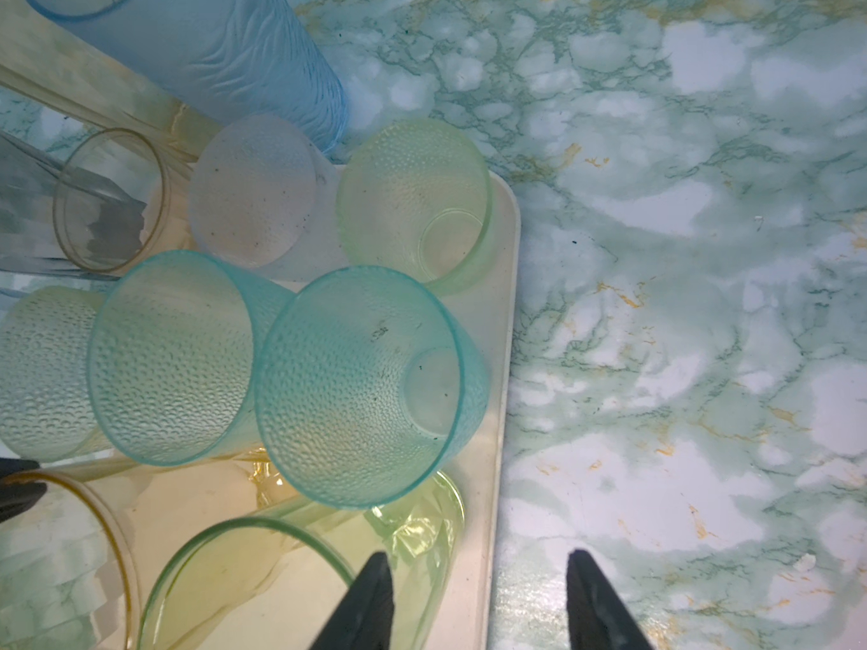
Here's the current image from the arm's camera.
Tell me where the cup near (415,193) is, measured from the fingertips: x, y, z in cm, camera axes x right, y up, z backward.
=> (-2.6, 10.7, -9.6)
